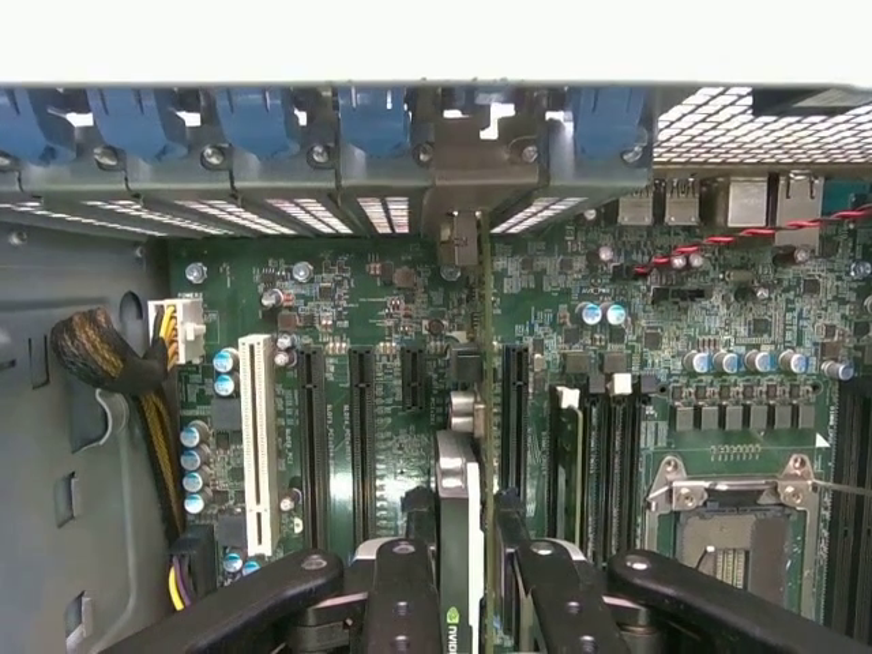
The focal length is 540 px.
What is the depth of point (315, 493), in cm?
21.9
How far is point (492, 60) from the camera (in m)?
0.063
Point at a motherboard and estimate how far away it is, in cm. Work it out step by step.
Position in the image: (664, 398)
Opposite edges: (179, 407), (835, 421)
Span in the image = √((835 − 179)² + (421 − 407)²) = 656 px
Physical span ≈ 27.5 cm
Depth = focal length × physical span ÷ span in the image = 540 × 27.5 ÷ 656 = 22.6 cm
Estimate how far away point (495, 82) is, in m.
0.064
